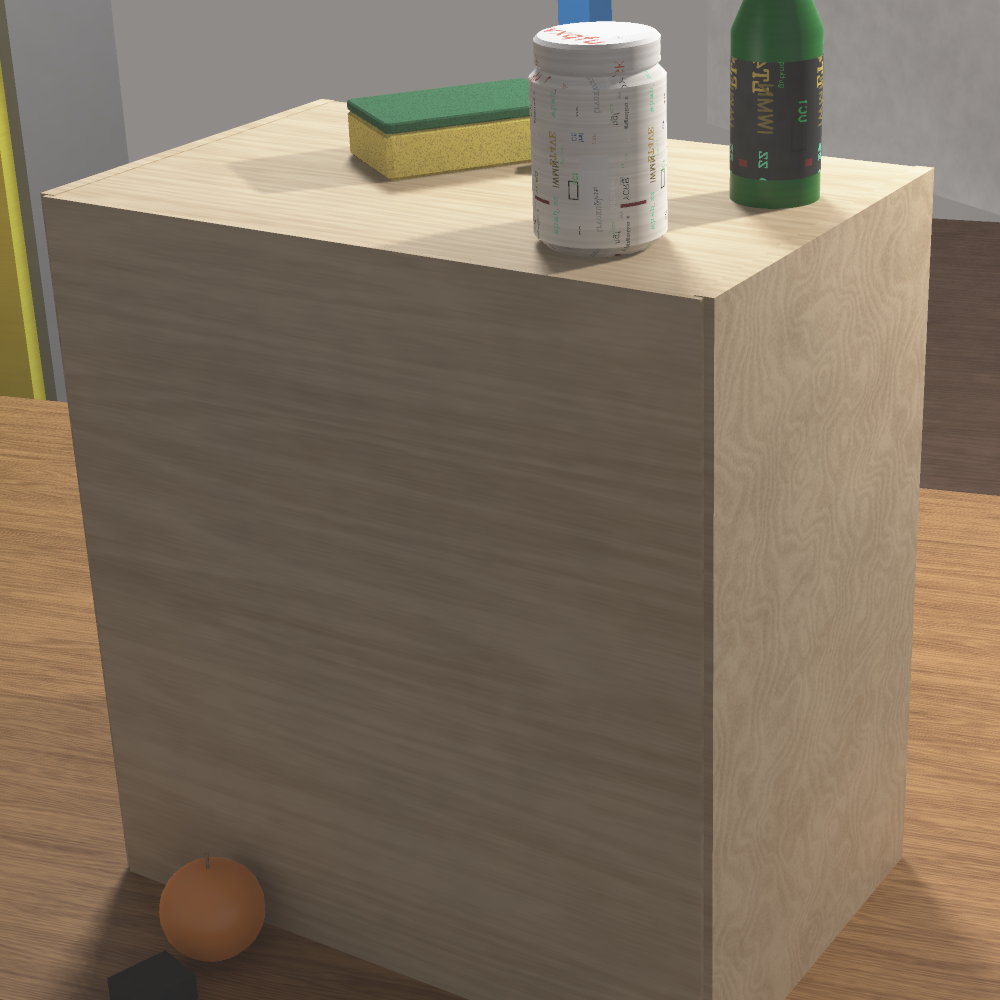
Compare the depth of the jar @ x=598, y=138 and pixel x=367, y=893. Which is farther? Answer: Pixel x=367, y=893 sits farther back.
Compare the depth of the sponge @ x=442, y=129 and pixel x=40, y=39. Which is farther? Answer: Pixel x=40, y=39 sits farther back.
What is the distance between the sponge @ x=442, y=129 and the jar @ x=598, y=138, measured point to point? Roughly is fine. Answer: 8 in
